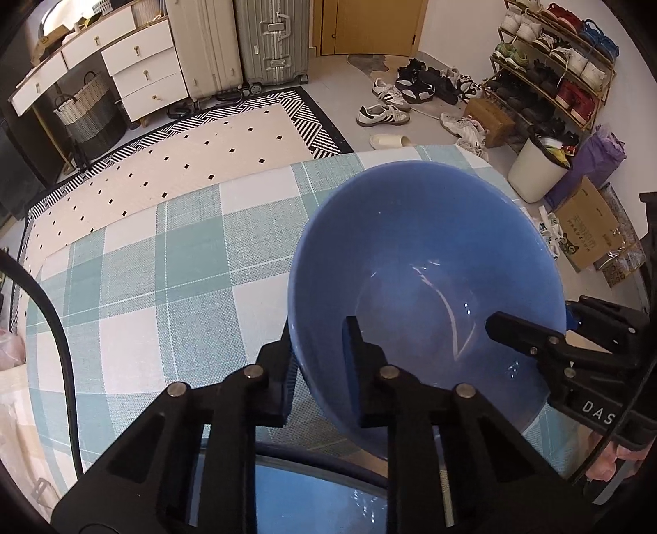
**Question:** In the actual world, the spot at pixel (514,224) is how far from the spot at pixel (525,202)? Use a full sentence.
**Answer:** Between the spot at pixel (514,224) and the spot at pixel (525,202), the distance is 1.294 m.

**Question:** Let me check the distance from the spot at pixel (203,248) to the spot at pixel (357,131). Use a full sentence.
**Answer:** Going straight from the spot at pixel (203,248) to the spot at pixel (357,131) covers 1.097 m.

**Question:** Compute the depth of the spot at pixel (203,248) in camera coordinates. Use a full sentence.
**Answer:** Looking through the camera, the spot at pixel (203,248) is about 0.234 m away.

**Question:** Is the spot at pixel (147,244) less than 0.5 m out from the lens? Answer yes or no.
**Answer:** yes

